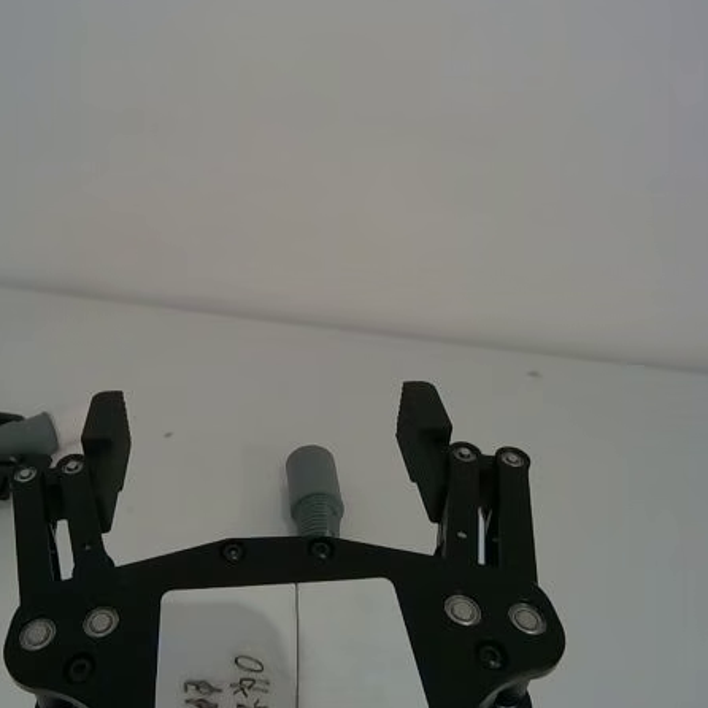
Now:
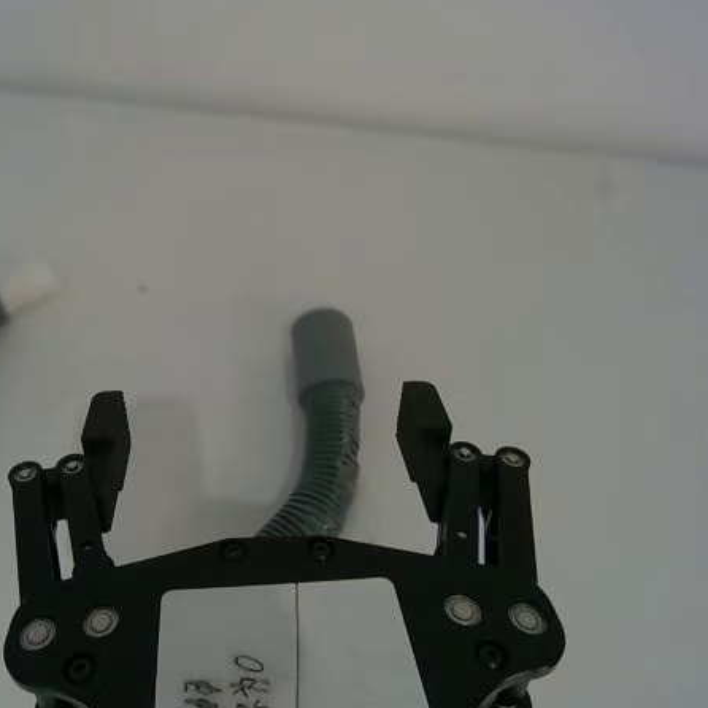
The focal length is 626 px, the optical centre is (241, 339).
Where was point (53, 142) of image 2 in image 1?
[98, 322]
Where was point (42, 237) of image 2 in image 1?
[87, 391]
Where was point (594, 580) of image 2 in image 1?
hidden
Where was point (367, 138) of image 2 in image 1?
[346, 328]
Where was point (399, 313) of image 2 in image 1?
[372, 457]
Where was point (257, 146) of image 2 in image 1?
[260, 331]
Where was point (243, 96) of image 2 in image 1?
[250, 293]
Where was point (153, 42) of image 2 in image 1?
[183, 252]
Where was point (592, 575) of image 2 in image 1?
hidden
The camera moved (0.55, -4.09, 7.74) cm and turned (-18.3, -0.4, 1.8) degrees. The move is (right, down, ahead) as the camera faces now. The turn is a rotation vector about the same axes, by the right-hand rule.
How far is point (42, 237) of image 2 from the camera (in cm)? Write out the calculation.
In image 1: (87, 391)
Lens distortion: small
With the camera's turn undone = (87, 391) rotated by (18.3, 0.4, -1.8) degrees = (87, 193)
Disparity in x = 87 - 42 = 45 px
Pixels from centre = 87 - 241 = -154 px
Depth = (focal length * move right - pixels from centre * move ahead) / disparity = (626 * 0.55 - (-154) * 7.74) / 45 = (344.3 - (-1191.96)) / 45 = 1536.26 / 45 = 34.1 cm
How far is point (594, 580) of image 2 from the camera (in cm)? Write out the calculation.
In image 1: hidden, so can't triangulate
Depth by eye ≈ 23.0 cm
